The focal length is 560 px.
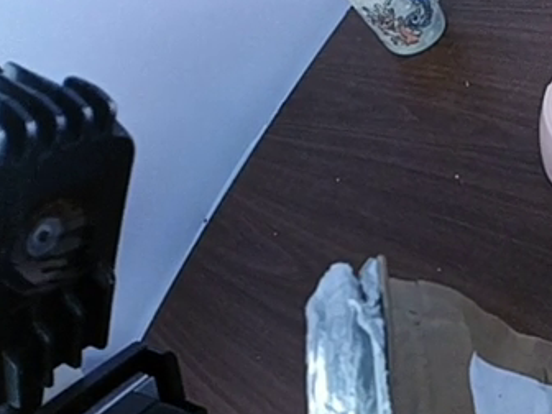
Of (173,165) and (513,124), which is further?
(173,165)

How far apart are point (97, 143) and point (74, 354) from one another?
0.041 metres

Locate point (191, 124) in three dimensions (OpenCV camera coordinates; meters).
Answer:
(-0.104, -0.101, 0.671)

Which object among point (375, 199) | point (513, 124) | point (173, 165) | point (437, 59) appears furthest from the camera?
point (173, 165)

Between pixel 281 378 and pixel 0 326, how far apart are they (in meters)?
0.435

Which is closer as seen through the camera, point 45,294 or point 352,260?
point 45,294

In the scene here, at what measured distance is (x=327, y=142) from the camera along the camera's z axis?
1.989 feet

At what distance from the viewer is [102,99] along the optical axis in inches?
3.22

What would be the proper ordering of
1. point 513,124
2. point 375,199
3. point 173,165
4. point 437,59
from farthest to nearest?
1. point 173,165
2. point 437,59
3. point 375,199
4. point 513,124

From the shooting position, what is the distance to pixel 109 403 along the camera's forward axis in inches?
5.33

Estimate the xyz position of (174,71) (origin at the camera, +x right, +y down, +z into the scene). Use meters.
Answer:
(-0.121, -0.159, 0.642)

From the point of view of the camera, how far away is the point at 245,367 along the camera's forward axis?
0.523 metres

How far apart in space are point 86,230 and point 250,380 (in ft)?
1.478

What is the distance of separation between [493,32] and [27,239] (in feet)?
1.866

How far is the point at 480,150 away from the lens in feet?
1.574

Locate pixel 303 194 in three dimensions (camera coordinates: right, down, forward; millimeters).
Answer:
(29, -13, 589)

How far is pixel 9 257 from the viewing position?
0.077m

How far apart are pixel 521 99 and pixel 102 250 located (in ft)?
1.554

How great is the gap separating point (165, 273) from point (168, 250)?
2.8 centimetres

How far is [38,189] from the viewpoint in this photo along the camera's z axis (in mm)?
77

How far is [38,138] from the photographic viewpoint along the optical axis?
2.87 inches

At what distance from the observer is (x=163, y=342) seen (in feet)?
2.020

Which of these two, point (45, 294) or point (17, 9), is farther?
point (17, 9)
